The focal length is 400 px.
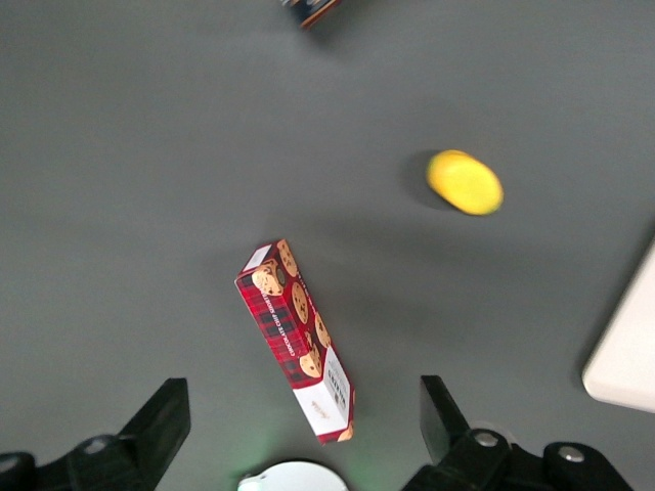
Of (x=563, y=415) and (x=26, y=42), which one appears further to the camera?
(x=563, y=415)

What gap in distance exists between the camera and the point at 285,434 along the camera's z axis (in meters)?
0.600

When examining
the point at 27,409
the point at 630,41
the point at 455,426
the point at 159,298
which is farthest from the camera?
the point at 27,409

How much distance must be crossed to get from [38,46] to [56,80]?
0.034m

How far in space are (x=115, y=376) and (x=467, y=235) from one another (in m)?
0.530

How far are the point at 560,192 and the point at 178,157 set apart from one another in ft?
1.452

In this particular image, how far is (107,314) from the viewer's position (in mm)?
538

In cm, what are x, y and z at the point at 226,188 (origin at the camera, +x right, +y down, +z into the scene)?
(-12.2, -7.3, 46.8)

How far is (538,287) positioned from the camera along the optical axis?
1.641 ft

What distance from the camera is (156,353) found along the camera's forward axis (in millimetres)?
559

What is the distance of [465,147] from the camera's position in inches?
17.40

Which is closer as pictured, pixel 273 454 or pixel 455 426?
pixel 455 426

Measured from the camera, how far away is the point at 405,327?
1.728 ft

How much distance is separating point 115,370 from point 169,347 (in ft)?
0.319

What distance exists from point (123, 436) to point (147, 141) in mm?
410

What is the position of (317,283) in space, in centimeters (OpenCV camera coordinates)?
(-1.6, 4.2, 50.7)

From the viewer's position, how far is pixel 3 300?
533mm

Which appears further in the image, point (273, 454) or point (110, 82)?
point (273, 454)

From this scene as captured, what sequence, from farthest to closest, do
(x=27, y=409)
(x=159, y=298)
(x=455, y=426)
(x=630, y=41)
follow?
(x=27, y=409), (x=159, y=298), (x=630, y=41), (x=455, y=426)

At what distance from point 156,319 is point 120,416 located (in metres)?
0.194

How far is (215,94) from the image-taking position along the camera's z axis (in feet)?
1.416

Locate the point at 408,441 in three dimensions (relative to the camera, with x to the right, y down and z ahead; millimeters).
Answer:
(118, 287, 595)

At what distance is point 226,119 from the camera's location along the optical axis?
440mm
